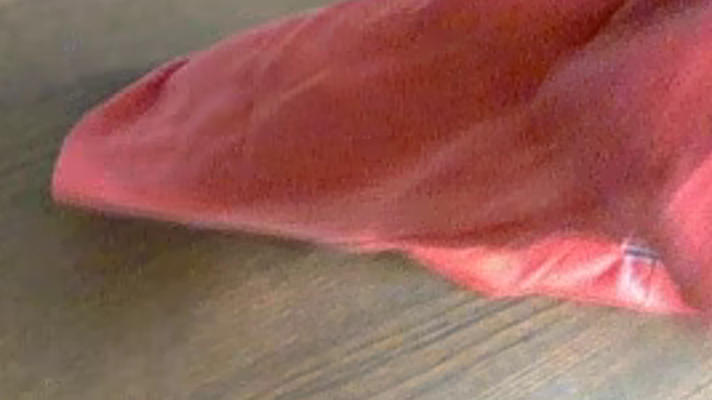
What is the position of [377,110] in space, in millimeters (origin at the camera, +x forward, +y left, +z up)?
(293, -5, 29)

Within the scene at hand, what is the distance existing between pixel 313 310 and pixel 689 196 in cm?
22.0

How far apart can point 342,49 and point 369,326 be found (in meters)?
0.168

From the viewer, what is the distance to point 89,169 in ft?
1.226

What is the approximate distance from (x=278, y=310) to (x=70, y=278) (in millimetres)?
99

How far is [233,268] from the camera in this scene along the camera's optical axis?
40.8cm

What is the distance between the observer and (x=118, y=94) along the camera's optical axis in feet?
1.402

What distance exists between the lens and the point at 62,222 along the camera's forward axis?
38.1 cm

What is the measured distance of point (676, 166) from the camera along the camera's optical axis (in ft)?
0.744

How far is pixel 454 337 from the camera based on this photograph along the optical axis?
445mm

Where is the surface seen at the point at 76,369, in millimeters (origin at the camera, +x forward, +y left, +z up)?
(351, 119, -72)

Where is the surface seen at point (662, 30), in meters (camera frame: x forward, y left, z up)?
(0.228, -0.071, 0.040)

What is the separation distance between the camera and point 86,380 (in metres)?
0.351

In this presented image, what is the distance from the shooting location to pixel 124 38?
445 millimetres

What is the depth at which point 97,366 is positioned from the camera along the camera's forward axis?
1.169 ft
